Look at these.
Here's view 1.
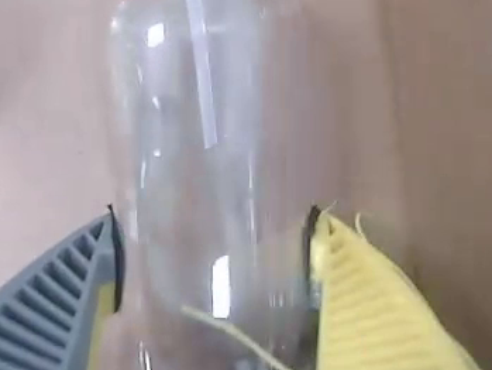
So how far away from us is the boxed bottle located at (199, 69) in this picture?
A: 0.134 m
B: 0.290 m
A

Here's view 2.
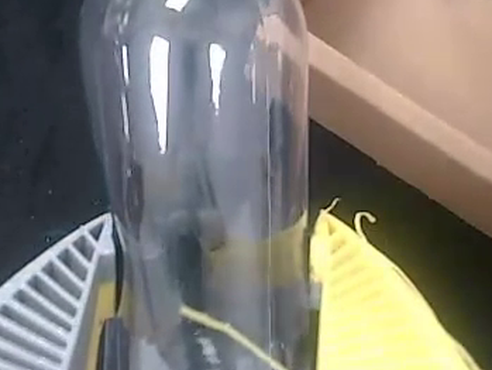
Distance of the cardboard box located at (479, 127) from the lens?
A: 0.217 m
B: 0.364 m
A

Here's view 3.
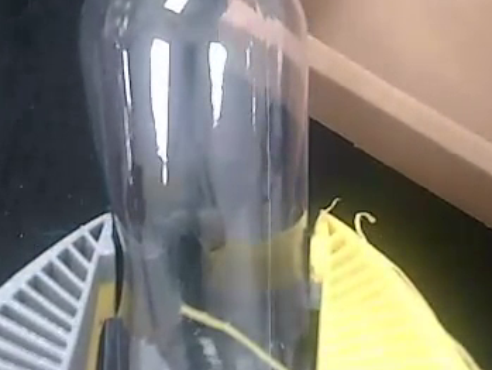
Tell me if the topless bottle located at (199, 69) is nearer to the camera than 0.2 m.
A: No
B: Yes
B

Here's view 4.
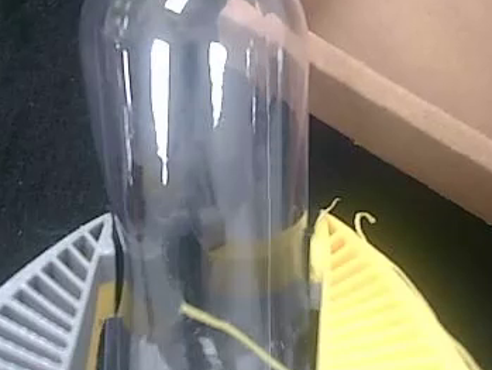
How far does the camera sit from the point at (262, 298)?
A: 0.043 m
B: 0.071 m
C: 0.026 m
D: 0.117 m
D

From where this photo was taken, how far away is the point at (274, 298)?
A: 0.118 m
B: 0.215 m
A

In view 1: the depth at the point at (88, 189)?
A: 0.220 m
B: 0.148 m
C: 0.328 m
B

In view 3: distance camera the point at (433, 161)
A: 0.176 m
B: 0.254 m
A

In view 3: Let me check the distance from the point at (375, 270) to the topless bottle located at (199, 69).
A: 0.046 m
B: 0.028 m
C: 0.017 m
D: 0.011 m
A

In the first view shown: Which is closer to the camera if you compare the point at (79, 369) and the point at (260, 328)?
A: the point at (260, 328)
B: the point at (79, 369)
B

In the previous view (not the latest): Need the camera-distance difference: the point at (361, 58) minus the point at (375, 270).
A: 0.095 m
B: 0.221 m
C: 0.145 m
A

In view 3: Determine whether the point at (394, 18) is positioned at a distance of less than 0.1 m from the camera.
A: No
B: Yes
A

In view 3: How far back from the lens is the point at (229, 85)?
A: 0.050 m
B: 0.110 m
B

